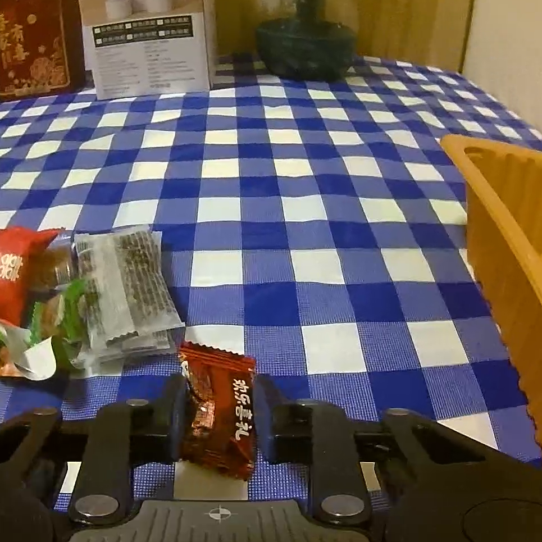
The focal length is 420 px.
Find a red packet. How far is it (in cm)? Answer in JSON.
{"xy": [218, 441], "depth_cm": 13.0}
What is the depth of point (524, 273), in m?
0.131
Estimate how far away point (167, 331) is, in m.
0.192
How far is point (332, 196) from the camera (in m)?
0.281
